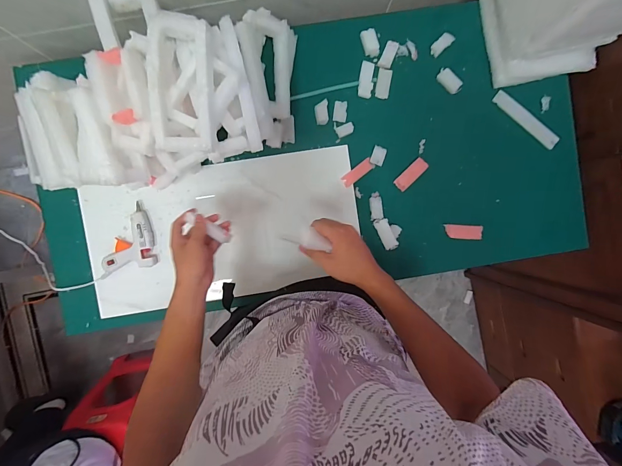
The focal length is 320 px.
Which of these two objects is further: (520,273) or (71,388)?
(71,388)

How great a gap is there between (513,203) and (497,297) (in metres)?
0.608

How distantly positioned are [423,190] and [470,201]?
12.3 centimetres

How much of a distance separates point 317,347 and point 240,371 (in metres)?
0.096

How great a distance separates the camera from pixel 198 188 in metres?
0.701

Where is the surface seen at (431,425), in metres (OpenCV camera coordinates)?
(0.090, 0.144, 0.239)

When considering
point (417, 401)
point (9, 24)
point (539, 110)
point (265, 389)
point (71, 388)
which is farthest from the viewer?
point (71, 388)

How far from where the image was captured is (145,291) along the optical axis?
684mm

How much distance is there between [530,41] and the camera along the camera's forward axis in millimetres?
600

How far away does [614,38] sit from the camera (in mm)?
626

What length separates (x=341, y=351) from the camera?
0.369 metres

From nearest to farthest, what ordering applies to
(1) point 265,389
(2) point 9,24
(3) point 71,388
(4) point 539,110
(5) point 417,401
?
(5) point 417,401 → (1) point 265,389 → (2) point 9,24 → (4) point 539,110 → (3) point 71,388

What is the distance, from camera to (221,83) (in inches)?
19.68

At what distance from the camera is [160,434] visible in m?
0.404

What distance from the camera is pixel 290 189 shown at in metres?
0.707

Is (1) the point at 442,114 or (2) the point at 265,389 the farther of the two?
(1) the point at 442,114

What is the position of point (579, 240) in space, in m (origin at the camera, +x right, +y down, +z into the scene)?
(0.616, 0.017, 0.737)

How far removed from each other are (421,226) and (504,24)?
0.435 m

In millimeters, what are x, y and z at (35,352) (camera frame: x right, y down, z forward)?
(-1152, 498, 1340)

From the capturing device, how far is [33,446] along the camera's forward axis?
1027 millimetres

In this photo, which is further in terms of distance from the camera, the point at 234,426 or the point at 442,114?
the point at 442,114

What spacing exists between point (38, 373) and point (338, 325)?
1.545 meters

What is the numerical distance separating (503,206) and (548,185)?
0.103 metres
